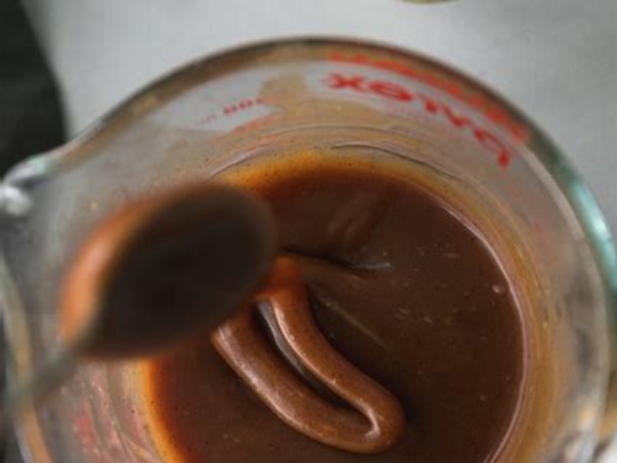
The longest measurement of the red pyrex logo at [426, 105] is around 3.8 cm.
